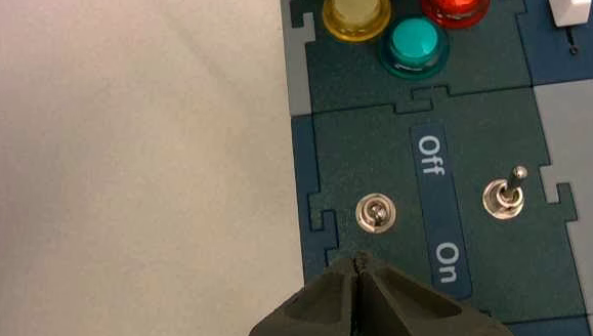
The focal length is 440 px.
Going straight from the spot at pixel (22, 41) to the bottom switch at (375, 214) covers 0.324 metres.
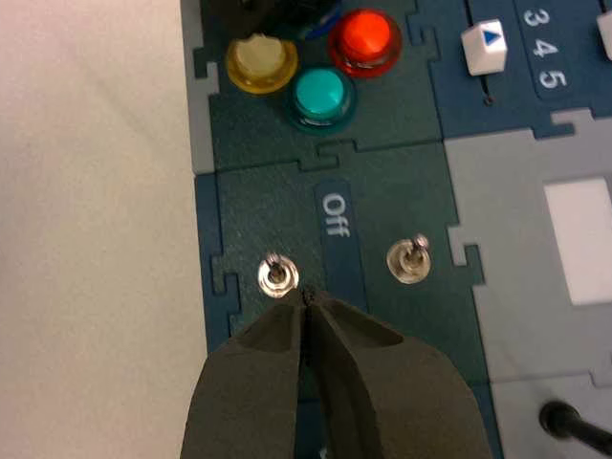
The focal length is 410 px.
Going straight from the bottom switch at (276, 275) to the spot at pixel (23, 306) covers 0.202 metres.
